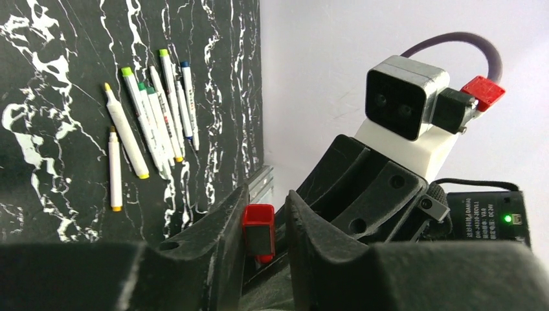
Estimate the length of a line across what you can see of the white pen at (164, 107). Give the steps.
Real size ≈ 12.7 cm
Opposite edges: (152, 66), (180, 161)
Size in the image = √((180 − 152)² + (161 − 66)²) = 99 px
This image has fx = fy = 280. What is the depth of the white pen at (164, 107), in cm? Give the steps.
Distance = focal length × real size / size in the image = 280 × 12.7 / 99 = 35.9 cm
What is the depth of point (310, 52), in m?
0.661
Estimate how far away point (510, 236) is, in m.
0.182
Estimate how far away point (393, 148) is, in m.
0.182
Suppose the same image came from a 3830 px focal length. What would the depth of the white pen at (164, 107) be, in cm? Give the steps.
Distance = focal length × real size / size in the image = 3830 × 12.7 / 99 = 491.3 cm
